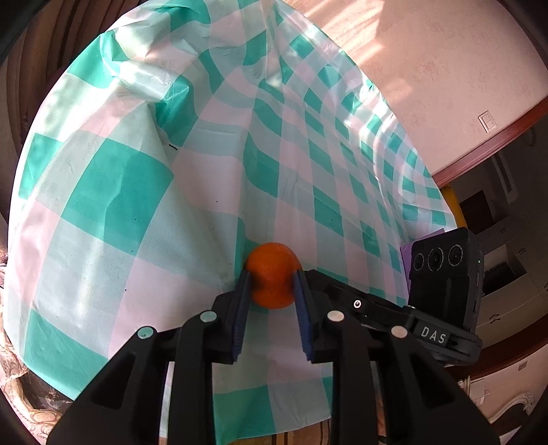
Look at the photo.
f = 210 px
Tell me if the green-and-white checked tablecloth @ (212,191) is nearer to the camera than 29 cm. Yes.
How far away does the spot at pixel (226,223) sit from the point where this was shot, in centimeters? Around 14 cm.
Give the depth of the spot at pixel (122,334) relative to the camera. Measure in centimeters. Around 7 cm.
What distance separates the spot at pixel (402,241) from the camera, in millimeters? Around 485 mm.
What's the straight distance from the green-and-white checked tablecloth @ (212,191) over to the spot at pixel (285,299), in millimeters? Around 91 mm.
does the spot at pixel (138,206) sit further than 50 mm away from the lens Yes.
